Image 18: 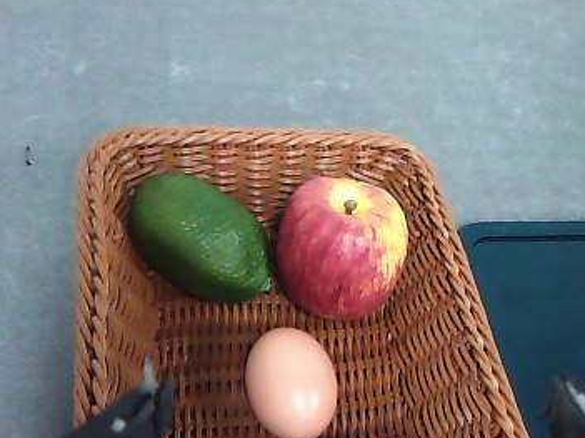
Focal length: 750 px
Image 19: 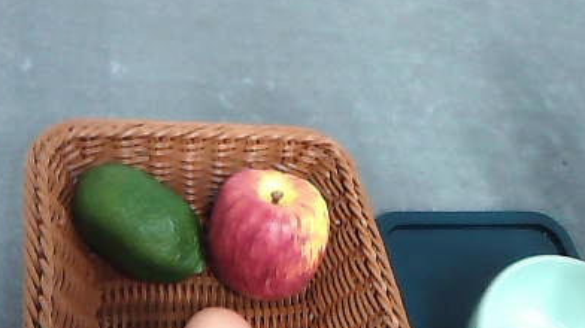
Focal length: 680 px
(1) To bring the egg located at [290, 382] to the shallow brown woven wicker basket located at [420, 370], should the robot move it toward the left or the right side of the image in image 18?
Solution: right
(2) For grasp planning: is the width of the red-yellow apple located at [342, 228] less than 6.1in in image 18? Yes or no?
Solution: Yes
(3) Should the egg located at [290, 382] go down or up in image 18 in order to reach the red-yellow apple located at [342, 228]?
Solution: up
